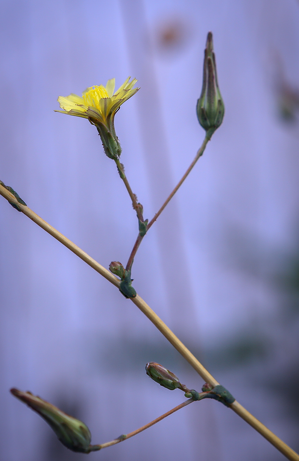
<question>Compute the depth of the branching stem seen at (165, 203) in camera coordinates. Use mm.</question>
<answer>About 52 mm</answer>
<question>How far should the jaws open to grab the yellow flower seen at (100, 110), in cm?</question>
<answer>About 1.2 cm</answer>
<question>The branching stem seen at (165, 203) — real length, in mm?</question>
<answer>About 20 mm</answer>
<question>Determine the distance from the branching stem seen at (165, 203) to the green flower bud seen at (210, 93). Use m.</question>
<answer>About 0.021 m</answer>
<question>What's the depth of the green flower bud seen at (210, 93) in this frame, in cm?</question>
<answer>About 6.1 cm</answer>
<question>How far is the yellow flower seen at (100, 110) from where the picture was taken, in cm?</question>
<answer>About 5.3 cm</answer>
